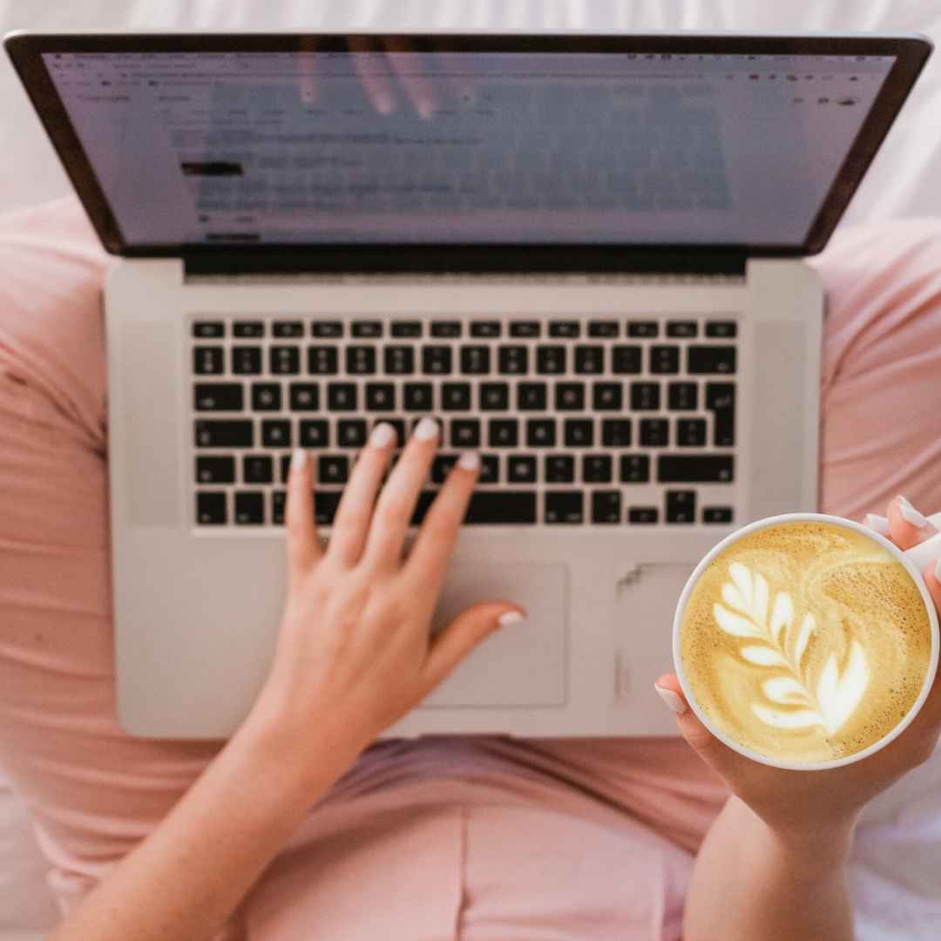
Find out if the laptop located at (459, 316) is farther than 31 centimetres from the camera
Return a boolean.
True

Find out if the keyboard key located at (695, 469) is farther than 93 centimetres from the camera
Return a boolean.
False

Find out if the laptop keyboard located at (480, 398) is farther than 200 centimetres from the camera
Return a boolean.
False

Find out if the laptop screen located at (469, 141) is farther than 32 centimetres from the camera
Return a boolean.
True

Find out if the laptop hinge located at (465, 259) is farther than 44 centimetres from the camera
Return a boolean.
True

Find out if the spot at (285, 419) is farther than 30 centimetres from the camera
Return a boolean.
True

